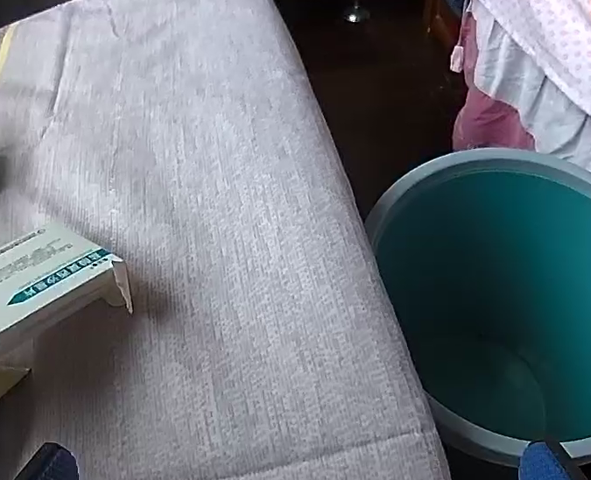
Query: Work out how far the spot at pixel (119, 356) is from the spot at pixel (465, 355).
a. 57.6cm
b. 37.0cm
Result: b
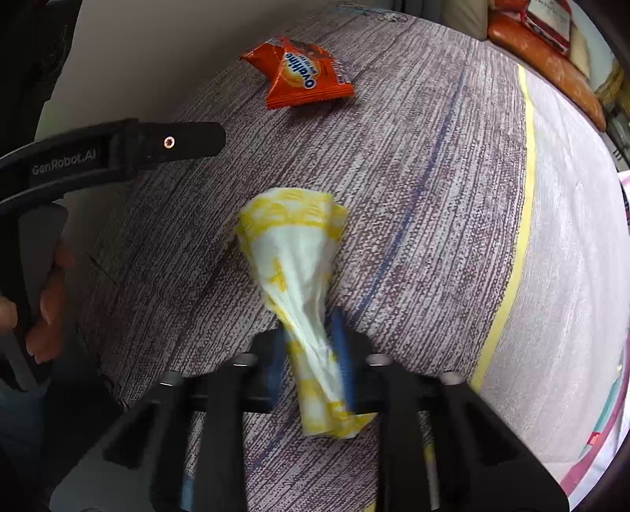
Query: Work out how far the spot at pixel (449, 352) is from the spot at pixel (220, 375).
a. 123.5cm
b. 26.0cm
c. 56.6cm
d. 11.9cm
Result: d
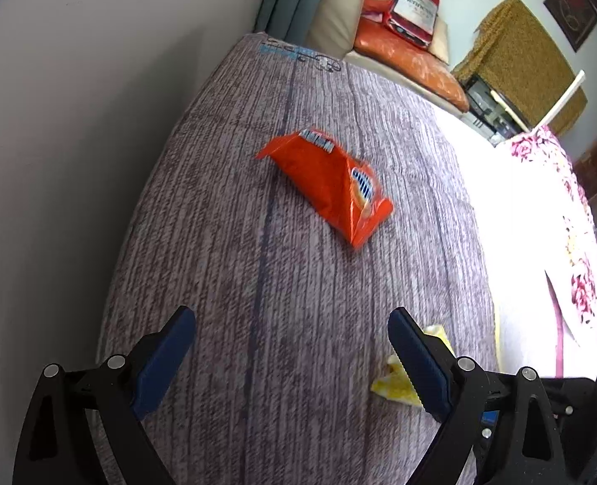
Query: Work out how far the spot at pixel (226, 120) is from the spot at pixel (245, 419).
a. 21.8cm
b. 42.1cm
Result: a
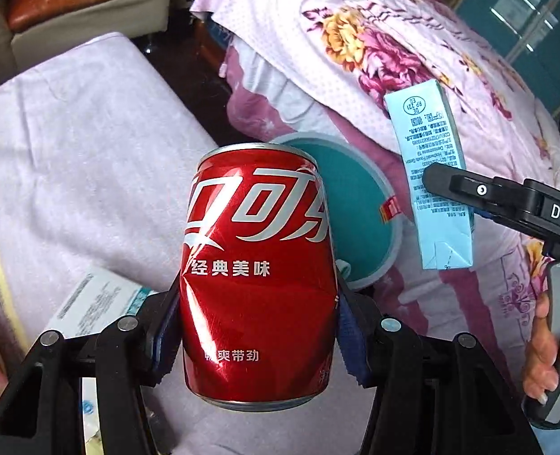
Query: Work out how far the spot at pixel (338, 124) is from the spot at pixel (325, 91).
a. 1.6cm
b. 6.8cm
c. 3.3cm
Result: b
